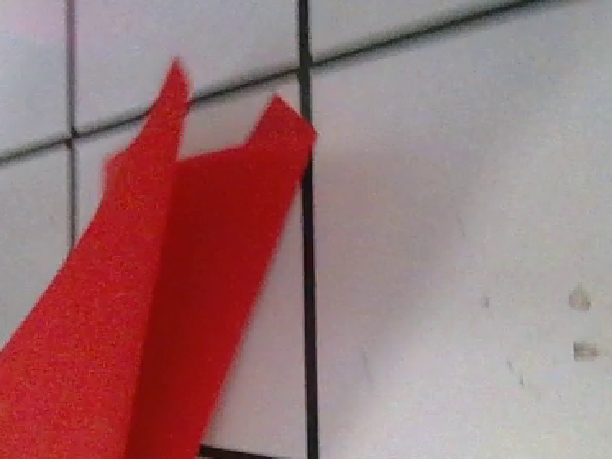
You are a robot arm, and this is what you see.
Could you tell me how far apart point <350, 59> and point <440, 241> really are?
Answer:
2.0 inches
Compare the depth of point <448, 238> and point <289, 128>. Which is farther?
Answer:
Point <289, 128>
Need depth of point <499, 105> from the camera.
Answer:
5.4 inches
